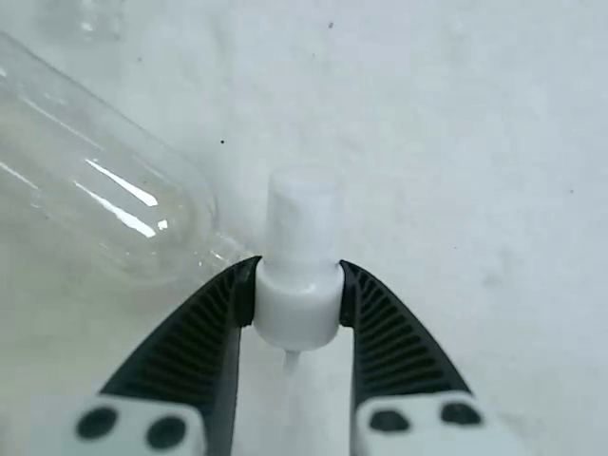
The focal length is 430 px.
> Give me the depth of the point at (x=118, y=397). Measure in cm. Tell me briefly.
The range from the camera to the point at (x=118, y=397) is 7.8 cm.
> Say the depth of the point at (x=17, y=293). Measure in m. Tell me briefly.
The distance between the lens and the point at (x=17, y=293) is 0.155 m.
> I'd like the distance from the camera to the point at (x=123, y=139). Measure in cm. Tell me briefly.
The camera sees the point at (x=123, y=139) at a depth of 15.3 cm.
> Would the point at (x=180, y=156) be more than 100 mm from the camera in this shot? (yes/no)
yes
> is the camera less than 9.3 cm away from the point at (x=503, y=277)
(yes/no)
no
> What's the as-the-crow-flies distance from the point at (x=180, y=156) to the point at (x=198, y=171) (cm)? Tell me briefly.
The estimated distance from the point at (x=198, y=171) to the point at (x=180, y=156) is 0.8 cm.
